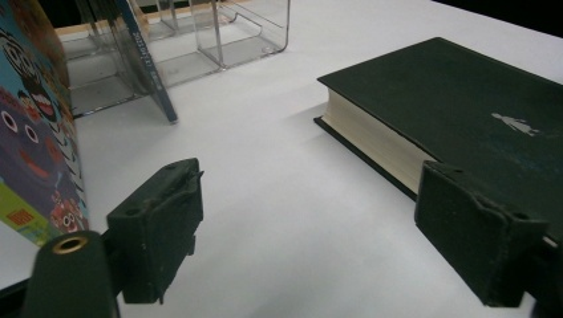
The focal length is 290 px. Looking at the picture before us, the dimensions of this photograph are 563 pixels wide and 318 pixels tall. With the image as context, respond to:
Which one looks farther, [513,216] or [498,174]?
[498,174]

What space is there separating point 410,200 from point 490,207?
0.176 meters

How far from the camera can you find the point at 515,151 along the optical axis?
212 millimetres

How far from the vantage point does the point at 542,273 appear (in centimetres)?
6.2

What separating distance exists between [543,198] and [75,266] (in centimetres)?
24.0

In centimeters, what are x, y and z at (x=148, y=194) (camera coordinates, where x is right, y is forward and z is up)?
(-3.3, 7.1, -0.9)

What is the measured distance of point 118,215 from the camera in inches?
2.45

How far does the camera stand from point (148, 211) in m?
0.063

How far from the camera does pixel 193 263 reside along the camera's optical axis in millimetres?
179

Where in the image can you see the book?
(466, 111)

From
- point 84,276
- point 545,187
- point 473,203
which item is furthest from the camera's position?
point 545,187

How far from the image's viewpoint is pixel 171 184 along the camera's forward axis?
0.250 ft

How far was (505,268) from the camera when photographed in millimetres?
66

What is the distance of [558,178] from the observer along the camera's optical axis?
192 mm

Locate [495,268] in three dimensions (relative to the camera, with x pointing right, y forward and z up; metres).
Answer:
(0.051, 0.067, -0.026)

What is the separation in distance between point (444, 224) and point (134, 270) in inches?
3.27

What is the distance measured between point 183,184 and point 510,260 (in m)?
0.085

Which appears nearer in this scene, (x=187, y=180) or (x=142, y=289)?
(x=142, y=289)
